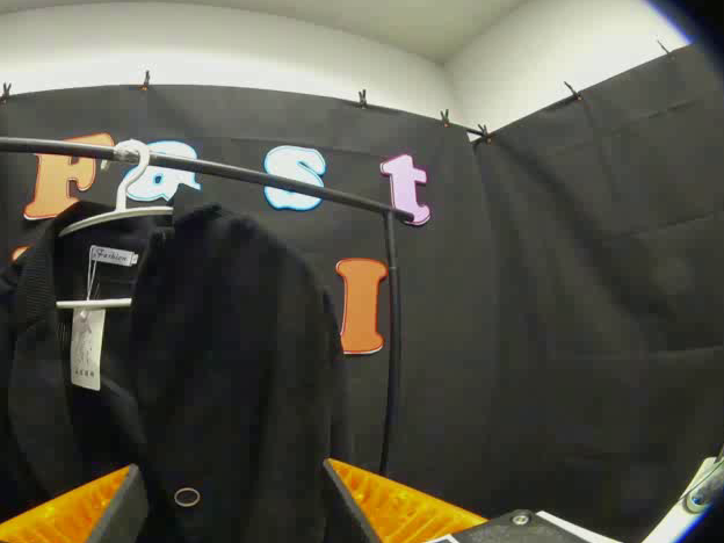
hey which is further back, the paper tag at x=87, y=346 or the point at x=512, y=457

the point at x=512, y=457

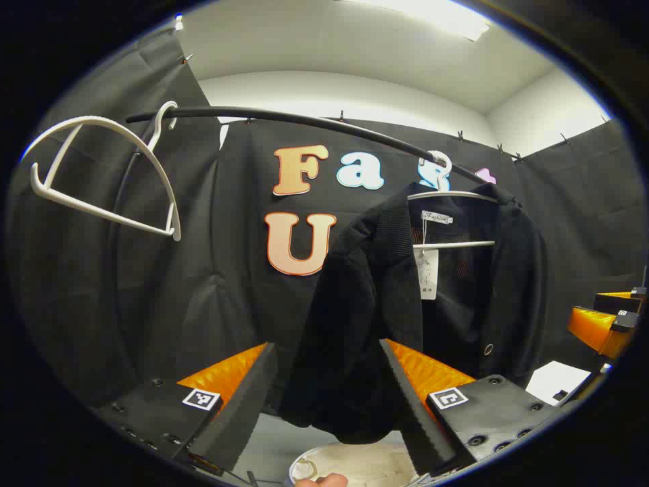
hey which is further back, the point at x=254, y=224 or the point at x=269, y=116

the point at x=254, y=224

